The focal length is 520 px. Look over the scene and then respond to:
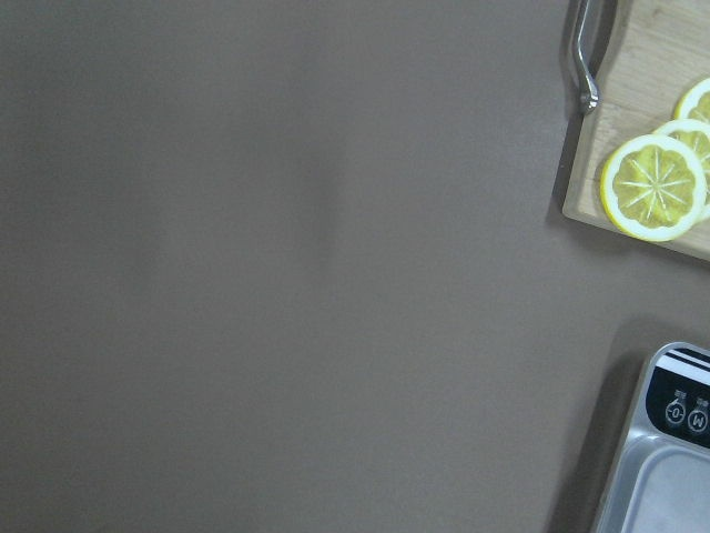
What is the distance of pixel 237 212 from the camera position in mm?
273

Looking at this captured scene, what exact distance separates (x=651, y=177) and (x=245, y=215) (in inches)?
8.67

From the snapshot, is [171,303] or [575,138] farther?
[575,138]

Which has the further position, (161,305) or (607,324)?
(607,324)

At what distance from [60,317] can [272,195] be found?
0.405 feet

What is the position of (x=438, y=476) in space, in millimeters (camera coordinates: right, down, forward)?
(46, 115, 286)

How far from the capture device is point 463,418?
0.288 m

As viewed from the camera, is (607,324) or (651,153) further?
(607,324)

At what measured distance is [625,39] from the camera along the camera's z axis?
0.288 m

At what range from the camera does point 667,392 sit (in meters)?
0.281

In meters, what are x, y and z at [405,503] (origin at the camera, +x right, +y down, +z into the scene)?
(0.027, 0.128, 0.283)

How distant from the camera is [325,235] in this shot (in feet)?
0.917

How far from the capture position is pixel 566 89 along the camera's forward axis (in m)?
0.299

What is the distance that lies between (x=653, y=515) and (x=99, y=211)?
323 mm

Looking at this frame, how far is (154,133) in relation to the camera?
268 millimetres

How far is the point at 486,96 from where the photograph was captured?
0.293 m

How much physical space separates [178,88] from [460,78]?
154mm

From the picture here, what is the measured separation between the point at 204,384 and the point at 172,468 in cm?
4.5

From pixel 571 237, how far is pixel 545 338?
6.0 centimetres

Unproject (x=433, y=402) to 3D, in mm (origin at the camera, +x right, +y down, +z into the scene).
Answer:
(43, 74, 286)

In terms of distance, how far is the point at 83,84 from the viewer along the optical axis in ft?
0.866
